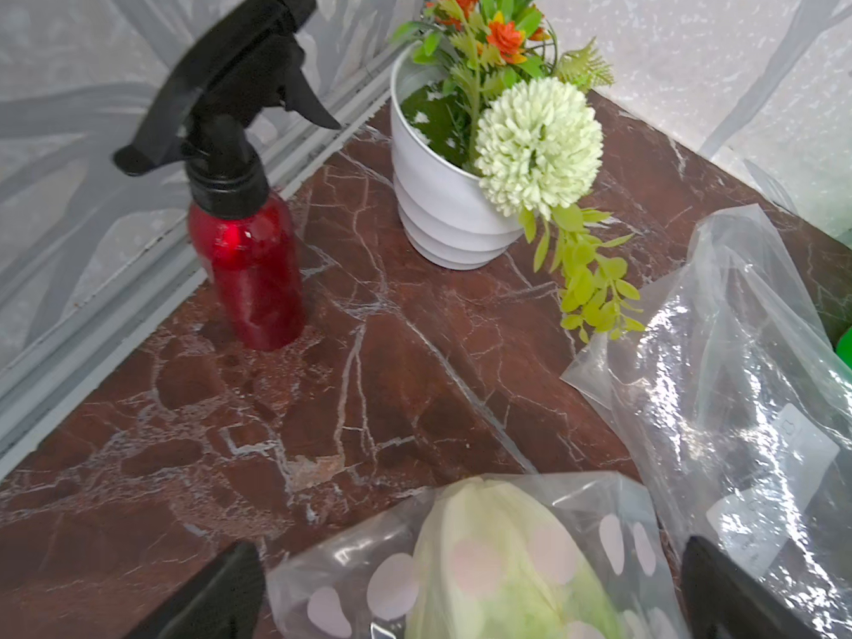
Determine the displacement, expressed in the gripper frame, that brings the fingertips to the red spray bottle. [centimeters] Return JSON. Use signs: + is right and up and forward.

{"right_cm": -8.6, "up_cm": 9.2, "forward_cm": 11.3}

